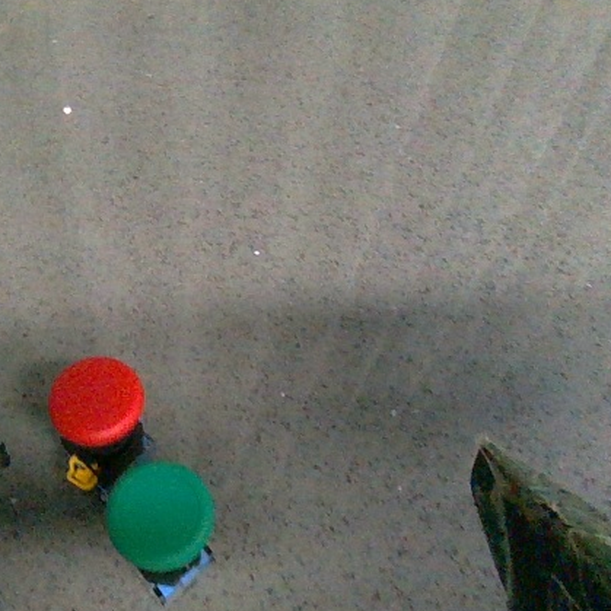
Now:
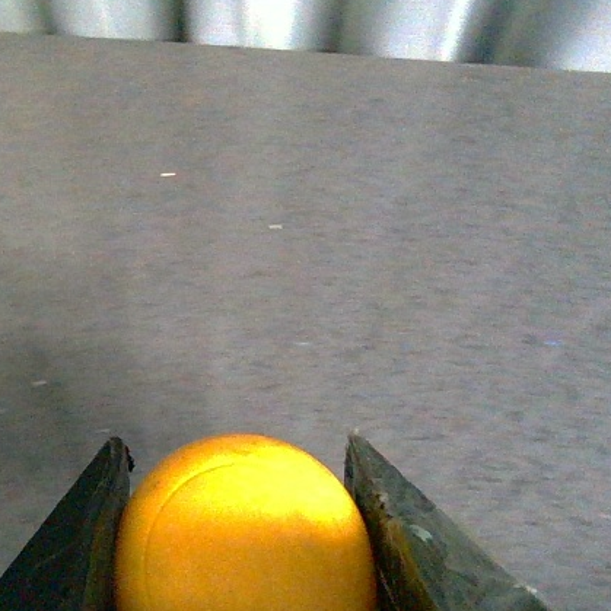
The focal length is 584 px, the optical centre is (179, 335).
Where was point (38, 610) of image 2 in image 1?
on the gripper
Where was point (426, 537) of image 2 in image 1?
on the gripper
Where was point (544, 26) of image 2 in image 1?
out of view
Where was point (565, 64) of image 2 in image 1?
out of view
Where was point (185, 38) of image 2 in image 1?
out of view
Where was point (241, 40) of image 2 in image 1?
out of view
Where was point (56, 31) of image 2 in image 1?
out of view
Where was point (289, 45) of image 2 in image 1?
out of view
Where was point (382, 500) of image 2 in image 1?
on the gripper
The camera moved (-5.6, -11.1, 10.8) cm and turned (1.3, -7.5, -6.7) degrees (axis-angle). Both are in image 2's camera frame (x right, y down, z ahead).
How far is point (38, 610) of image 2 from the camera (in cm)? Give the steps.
In image 1: it moves with the camera, so can't triangulate
Depth ≈ 6.2 cm
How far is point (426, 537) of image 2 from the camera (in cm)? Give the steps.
In image 1: it moves with the camera, so can't triangulate
Depth ≈ 7.4 cm
